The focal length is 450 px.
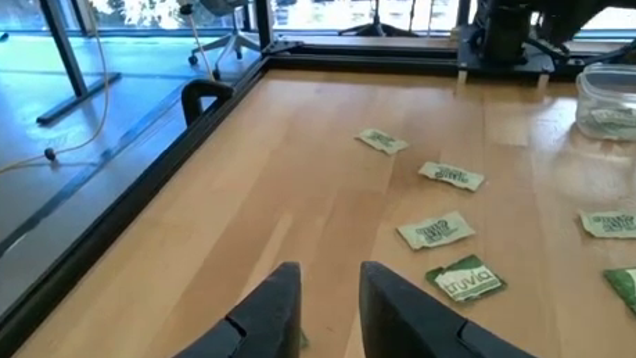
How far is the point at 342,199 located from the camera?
463 millimetres

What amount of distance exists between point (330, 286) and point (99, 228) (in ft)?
0.749

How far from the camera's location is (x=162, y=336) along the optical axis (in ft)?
1.060

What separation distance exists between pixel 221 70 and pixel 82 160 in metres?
1.102

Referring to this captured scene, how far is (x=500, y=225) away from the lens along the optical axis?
1.381 ft

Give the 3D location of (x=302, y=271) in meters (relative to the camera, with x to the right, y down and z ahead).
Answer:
(-0.013, 0.078, 0.378)

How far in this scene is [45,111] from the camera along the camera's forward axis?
264.0cm

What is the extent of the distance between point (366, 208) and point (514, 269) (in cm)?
14.1

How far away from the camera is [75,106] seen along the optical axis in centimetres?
270.8

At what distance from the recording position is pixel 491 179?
48.3 cm

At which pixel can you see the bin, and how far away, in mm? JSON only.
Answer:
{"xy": [622, 96], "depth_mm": 509}

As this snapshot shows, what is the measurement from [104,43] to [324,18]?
1916mm

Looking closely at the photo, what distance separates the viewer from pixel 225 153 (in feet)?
1.799

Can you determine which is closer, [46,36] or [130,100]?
[130,100]

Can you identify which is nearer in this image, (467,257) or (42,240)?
(467,257)

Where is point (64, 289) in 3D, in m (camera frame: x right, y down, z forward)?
(-0.217, 0.094, 0.360)

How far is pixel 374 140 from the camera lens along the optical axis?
0.558 m

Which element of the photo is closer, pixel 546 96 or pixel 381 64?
pixel 546 96
